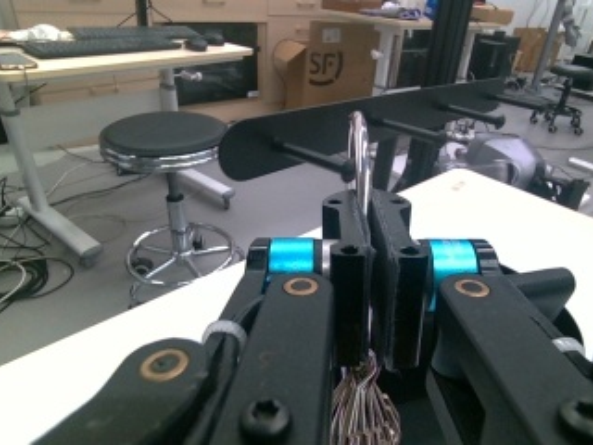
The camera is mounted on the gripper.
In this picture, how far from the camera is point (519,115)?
~126.0 in
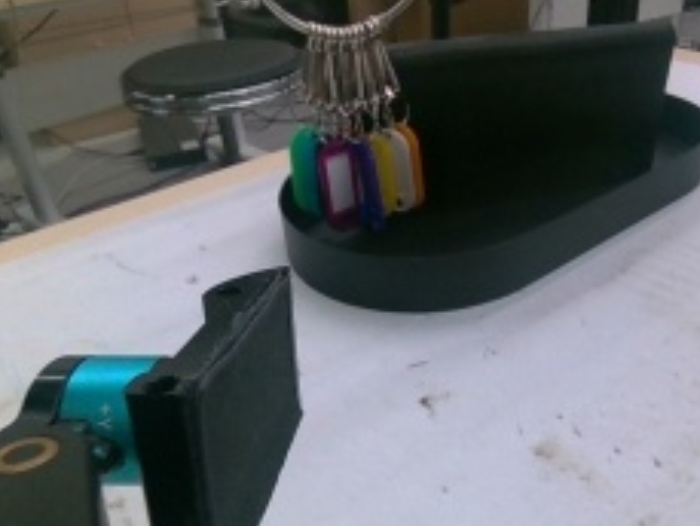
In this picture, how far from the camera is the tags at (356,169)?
~13.5 in
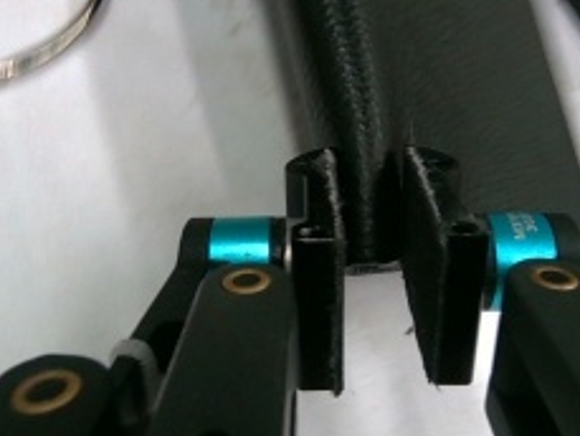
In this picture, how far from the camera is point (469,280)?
~3.2 in
